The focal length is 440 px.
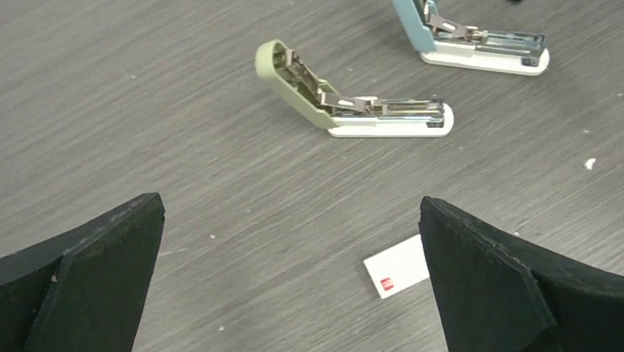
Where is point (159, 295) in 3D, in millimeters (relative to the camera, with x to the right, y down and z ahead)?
(-125, 97, 358)

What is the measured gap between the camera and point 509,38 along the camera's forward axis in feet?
1.184

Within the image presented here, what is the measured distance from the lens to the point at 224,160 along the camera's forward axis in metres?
0.387

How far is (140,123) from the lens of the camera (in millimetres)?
410

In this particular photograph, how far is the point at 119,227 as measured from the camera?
11.3 cm

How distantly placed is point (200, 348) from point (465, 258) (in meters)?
0.285

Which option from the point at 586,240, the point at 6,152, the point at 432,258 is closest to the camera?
the point at 432,258

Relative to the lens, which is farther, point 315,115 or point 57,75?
point 57,75

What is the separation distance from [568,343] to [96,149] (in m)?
0.419

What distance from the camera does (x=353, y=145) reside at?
1.237 feet

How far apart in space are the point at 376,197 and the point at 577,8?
252 millimetres

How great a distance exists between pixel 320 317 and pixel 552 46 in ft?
0.996

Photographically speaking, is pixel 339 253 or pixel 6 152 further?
pixel 6 152

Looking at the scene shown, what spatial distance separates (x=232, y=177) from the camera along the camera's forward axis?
38.2cm

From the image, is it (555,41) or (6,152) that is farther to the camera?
(6,152)

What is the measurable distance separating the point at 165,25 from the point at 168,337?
0.301 m

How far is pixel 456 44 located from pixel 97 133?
0.338 meters

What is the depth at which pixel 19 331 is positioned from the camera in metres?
0.073

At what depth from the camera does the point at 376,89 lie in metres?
0.390

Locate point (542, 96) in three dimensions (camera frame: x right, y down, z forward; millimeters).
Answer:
(193, -67, 370)

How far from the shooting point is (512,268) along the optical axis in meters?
0.089

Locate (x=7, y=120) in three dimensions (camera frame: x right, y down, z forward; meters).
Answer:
(-0.310, -0.057, 0.430)

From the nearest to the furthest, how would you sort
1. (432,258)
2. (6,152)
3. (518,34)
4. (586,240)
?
(432,258), (586,240), (518,34), (6,152)
